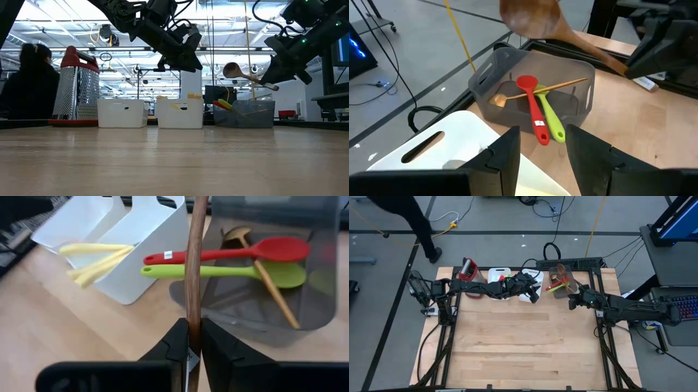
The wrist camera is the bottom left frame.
In this picture, how far from the camera is the red spoon at (246, 253)?
21.9 cm
How far does the green spatula at (239, 272) sit from the surface at (305, 286)?
8.4 cm
What's the depth of the gold ladle at (274, 289) in this frame?
21.2 cm
Estimate the distance between the camera and the green spatula at (239, 272).
22.0 cm
If I'm looking through this camera, how far away is the white bin at (129, 278)?
26.6 cm
How far back from the lens is the surface at (42, 272)?
46.7 cm
Please report the distance between the lens and the surface at (268, 222).
25.2 cm
What's the camera depth reading for the surface at (271, 370)?
3.8 cm
